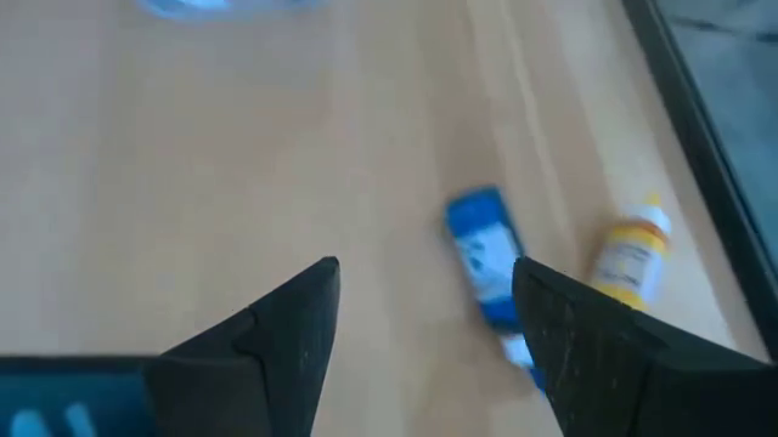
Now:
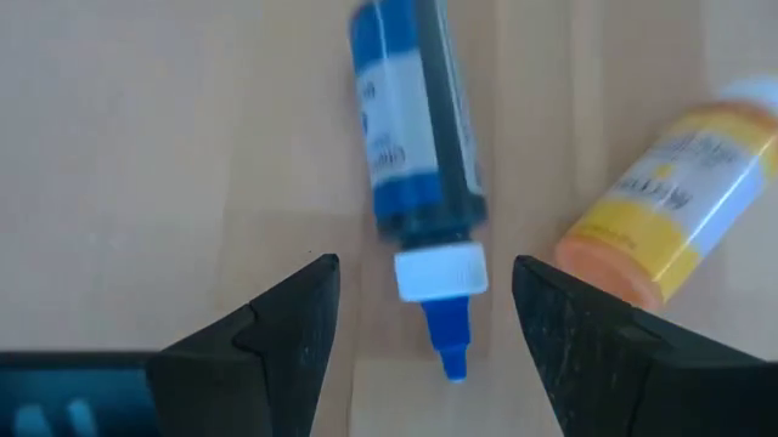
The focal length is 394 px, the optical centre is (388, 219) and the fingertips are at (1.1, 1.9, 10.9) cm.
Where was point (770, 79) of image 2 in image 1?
[651, 207]
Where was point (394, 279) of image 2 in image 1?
[503, 356]
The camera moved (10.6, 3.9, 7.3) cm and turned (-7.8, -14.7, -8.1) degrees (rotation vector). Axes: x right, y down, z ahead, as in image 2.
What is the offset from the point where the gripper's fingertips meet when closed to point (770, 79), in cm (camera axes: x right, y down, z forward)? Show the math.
Same point in image 1: (651, 207)
Lens distortion: small
With the camera's turn undone = (651, 207) rotated by (7.8, 14.7, 8.1) degrees = (838, 198)
Parallax in y = 198 - 79 = 119 px
Pixels from centre = 198 - 219 = -21 px
Depth = (focal length * move down - pixels from centre * move ahead) / parallax = (394 * 3.9 - (-21) * 7.3) / 119 = (1536.6 - (-153.3)) / 119 = 1689.9 / 119 = 14.2 cm
Right of the camera = (x - centre x) * depth / focal length = (770 - 388) * 14.2 / 394 = 13.8 cm
Down from the camera = (y - centre y) * depth / focal length = (79 - 219) * 14.2 / 394 = -5.0 cm
Offset = (right, down, depth) - fingertips = (13.8, -5.0, 14.2) - (1.1, 1.9, 10.9) = (12.7, -6.9, 3.3) cm
Between the fingers? no
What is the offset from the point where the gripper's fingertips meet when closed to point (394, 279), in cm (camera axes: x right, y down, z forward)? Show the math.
Same point in image 1: (503, 356)
Lens distortion: small
With the camera's turn undone = (503, 356) rotated by (7.8, 14.7, 8.1) degrees = (597, 333)
Parallax in x = 597 - 394 = 203 px
Pixels from centre = 597 - 388 = 209 px
Depth = (focal length * move right - pixels from centre * move ahead) / parallax = (394 * 10.6 - 209 * 7.3) / 203 = (4176.4 - 1525.7) / 203 = 2650.7 / 203 = 13.1 cm
Right of the camera = (x - centre x) * depth / focal length = (394 - 388) * 13.1 / 394 = 0.2 cm
Down from the camera = (y - centre y) * depth / focal length = (279 - 219) * 13.1 / 394 = 2.0 cm
Offset = (right, down, depth) - fingertips = (0.2, 2.0, 13.1) - (1.1, 1.9, 10.9) = (-0.9, 0.1, 2.2) cm
Between the fingers? no
